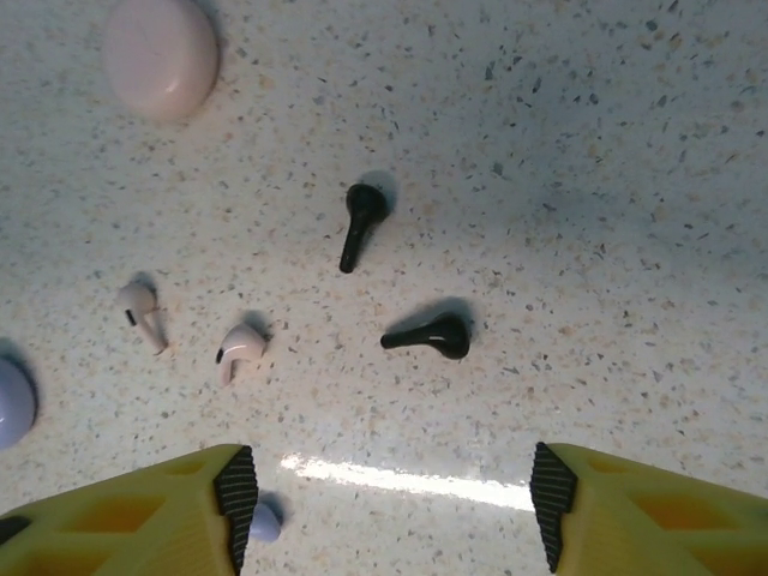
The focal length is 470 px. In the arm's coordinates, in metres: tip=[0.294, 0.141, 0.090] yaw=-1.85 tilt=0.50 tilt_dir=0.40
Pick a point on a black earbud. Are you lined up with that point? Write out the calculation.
Black earbud: pixel (366, 203)
Going straight down, the gripper lands at: (464, 374)
Offset right in the picture ≈ -0.032 m
Offset up in the picture ≈ 0.061 m
Picture right, in the arm's axes = (cos(yaw), sin(yaw)) = (cos(-1.85), sin(-1.85)) = (-0.276, -0.961)
Picture up, in the arm's axes = (-sin(yaw), cos(yaw)) = (0.961, -0.276)
Move = offset right · picture right + offset up · picture up = -0.032 · (-0.276, -0.961) + 0.061 · (0.961, -0.276) = (0.067, 0.014) m
Target = tip + move = (0.294, 0.141) + (0.067, 0.014) = (0.361, 0.155) m
Distance to move = √(0.067² + 0.014²) = 0.068 m
Lined up (within 0.02 m)? 0.068 ≥ 0.02, so no
